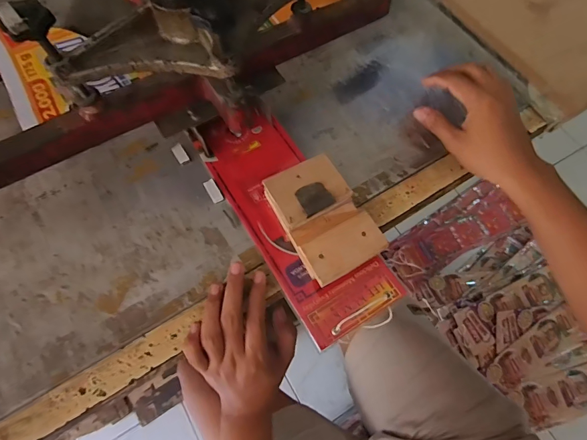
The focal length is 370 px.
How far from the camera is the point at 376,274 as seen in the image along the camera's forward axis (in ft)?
1.253

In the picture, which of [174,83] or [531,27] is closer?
[174,83]

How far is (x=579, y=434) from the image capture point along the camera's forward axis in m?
1.089

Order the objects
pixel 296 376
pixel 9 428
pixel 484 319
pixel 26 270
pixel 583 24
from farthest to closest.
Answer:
pixel 296 376
pixel 484 319
pixel 583 24
pixel 26 270
pixel 9 428

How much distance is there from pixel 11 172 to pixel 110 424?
42.14 inches

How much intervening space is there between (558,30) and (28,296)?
2.493ft

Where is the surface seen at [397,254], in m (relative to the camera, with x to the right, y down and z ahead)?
(0.361, 0.119, 1.259)

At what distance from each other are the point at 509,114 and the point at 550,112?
14.5 cm

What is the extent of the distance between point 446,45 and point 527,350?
0.970 meters

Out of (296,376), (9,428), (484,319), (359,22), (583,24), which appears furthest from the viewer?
(296,376)

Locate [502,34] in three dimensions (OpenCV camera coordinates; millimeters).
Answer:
(306, -271, 521)

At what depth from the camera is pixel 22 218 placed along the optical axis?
0.436m

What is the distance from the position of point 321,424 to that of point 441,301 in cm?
77.2

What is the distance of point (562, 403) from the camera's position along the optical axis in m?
1.112

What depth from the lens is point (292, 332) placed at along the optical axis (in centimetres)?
40.1

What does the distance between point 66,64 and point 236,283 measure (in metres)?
0.240

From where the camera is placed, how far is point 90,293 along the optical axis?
1.302 ft

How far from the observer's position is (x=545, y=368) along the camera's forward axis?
1091 millimetres

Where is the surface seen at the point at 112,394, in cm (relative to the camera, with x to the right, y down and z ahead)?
(-16.7, 16.2, 36.1)

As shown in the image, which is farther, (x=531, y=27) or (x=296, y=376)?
(x=296, y=376)

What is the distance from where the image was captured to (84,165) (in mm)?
465

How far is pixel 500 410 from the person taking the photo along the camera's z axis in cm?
50.3
